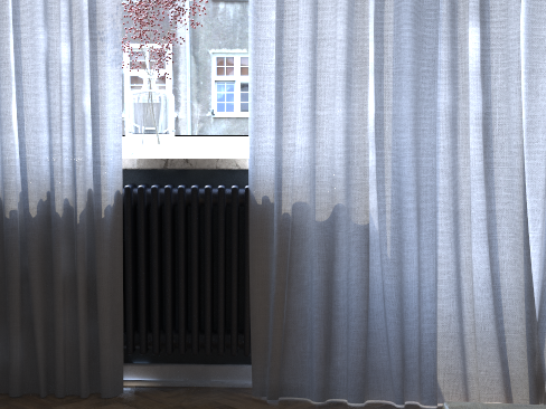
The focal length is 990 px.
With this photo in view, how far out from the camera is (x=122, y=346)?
11.3 ft

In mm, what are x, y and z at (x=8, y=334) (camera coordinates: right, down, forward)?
(-922, 453, 3389)

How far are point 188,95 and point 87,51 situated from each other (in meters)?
0.50

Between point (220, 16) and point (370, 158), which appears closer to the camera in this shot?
point (370, 158)

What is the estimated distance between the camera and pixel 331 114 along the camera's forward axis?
3344mm

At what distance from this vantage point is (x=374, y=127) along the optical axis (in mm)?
3370

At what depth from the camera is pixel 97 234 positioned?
3.36 metres

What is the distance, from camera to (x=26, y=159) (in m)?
3.33

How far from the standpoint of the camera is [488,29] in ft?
10.8

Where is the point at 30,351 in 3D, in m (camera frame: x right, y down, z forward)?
(-0.86, 0.52, 3.44)

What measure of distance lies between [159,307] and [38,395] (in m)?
0.53

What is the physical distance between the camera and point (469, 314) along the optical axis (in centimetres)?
334

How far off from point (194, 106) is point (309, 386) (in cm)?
113

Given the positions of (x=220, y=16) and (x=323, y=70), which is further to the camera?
(x=220, y=16)

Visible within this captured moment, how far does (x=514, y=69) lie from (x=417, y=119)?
35 cm

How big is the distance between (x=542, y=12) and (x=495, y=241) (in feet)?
2.48

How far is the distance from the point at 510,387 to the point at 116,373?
53.2 inches

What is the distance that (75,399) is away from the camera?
3397 millimetres

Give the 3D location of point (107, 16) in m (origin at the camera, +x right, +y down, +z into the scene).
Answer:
(-0.55, -0.62, 3.33)

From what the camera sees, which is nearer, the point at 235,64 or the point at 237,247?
the point at 237,247

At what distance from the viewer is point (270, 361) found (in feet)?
11.1
